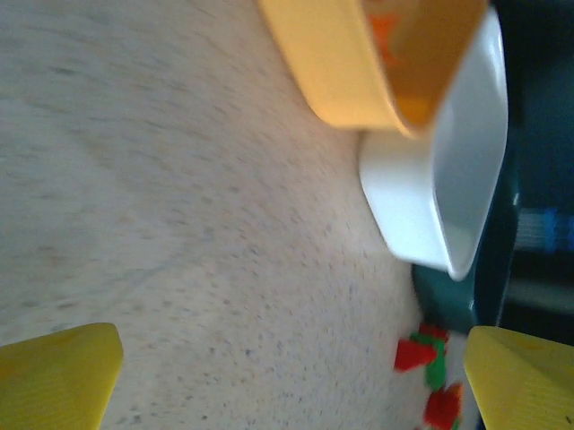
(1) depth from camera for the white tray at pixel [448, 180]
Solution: about 40.1 centimeters
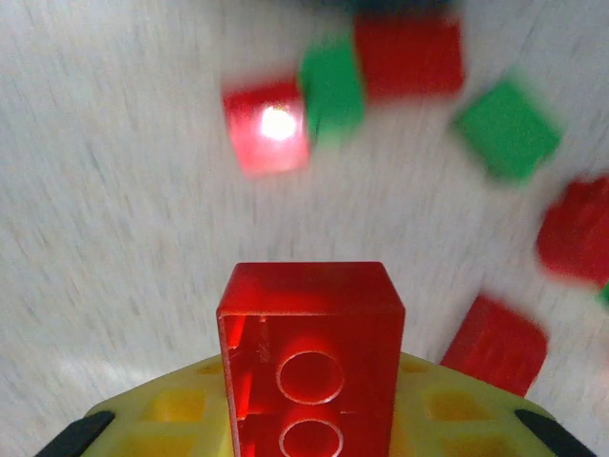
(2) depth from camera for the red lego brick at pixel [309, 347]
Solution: about 6.2 centimeters
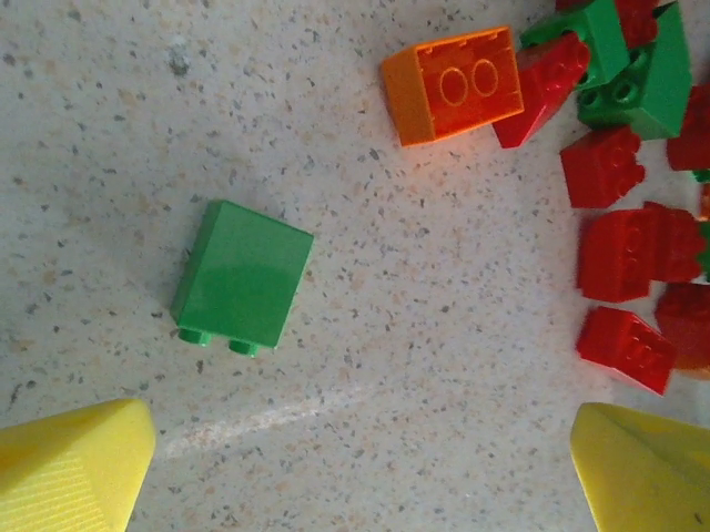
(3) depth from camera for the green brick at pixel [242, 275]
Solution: about 12.8 centimeters
